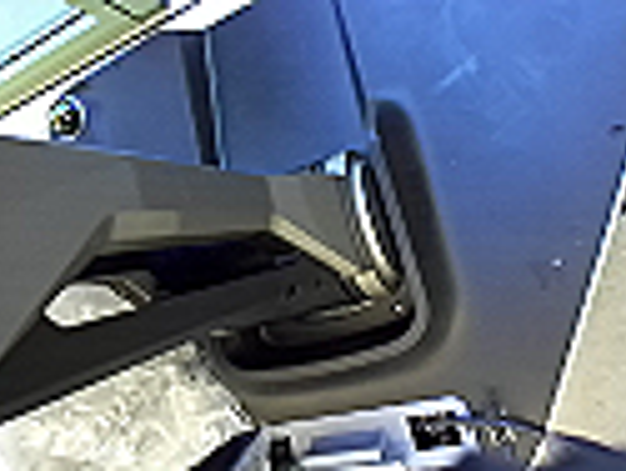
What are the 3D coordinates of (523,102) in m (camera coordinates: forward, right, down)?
(0.383, 0.183, -0.116)

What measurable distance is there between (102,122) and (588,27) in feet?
1.766

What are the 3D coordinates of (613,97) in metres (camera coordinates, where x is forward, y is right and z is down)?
(0.336, 0.233, -0.107)

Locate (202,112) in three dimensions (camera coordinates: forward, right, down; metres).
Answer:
(0.548, -0.130, -0.146)

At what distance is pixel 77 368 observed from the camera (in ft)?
0.553

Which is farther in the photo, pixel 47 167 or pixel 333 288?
pixel 333 288

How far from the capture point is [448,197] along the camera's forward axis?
1.233 ft

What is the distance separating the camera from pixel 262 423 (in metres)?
0.425

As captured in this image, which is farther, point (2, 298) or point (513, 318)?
point (513, 318)

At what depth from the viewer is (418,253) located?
14.78 inches

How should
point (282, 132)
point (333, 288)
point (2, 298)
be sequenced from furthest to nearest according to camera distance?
point (282, 132), point (333, 288), point (2, 298)

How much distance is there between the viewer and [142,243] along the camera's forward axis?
18.1 centimetres

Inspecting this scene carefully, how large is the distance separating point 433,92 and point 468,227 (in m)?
0.124

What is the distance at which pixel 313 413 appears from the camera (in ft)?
1.337

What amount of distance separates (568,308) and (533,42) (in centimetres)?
22.2

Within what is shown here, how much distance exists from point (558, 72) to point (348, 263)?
24.6 centimetres

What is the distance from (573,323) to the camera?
0.318m

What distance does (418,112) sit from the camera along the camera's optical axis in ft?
1.288

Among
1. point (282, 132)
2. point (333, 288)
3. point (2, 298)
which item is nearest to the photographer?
point (2, 298)

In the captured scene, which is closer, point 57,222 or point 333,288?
point 57,222

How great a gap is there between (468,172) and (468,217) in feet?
0.136

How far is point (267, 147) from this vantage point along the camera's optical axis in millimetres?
509

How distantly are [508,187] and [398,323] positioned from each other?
15.5 cm
